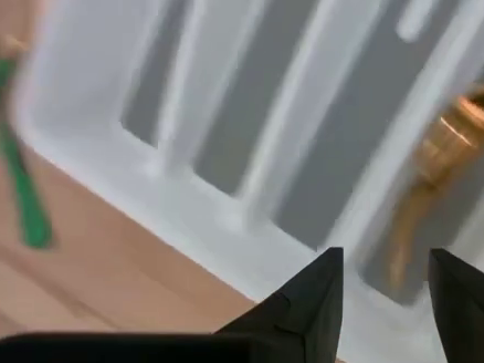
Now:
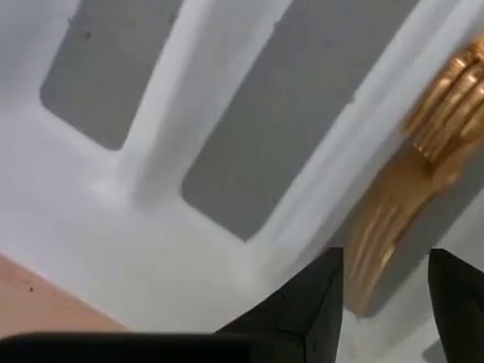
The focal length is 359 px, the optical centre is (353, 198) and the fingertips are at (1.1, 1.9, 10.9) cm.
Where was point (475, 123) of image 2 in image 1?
[458, 157]
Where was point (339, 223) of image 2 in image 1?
[380, 226]
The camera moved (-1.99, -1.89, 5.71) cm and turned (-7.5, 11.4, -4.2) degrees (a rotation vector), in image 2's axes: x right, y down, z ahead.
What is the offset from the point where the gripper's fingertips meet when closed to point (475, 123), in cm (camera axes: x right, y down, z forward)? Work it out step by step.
Match in image 1: (458, 157)
Lens distortion: small
With the camera's turn undone = (458, 157) rotated by (7.5, -11.4, 4.2) degrees = (390, 116)
Parallax in x = 390 - 475 = -85 px
Pixels from centre = 390 - 353 = 37 px
Depth = (focal length * move right - pixels from centre * move ahead) / parallax = (359 * (-1.99) - 37 * 5.71) / (-85) = (-714.41 - 211.27) / (-85) = -925.68 / (-85) = 10.9 cm
Right of the camera = (x - centre x) * depth / focal length = (475 - 353) * 10.9 / 359 = 3.7 cm
Down from the camera = (y - centre y) * depth / focal length = (123 - 198) * 10.9 / 359 = -2.3 cm
Offset = (right, down, depth) - fingertips = (3.7, -2.3, 10.9) - (1.1, 1.9, 10.9) = (2.6, -4.2, 0.0) cm
Between the fingers? no
